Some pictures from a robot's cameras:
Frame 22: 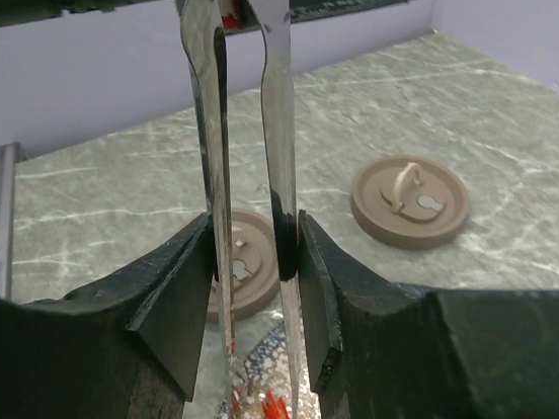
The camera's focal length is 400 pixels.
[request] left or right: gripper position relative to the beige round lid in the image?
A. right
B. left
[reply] B
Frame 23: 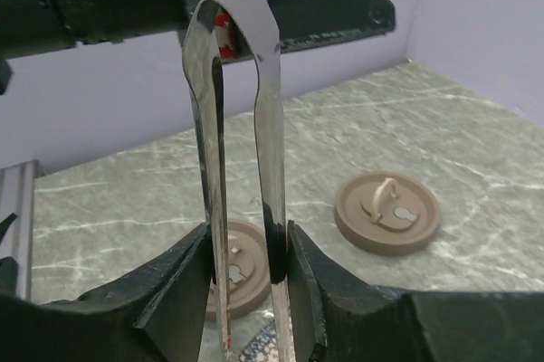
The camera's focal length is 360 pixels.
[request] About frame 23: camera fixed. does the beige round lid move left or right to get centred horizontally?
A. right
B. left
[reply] B
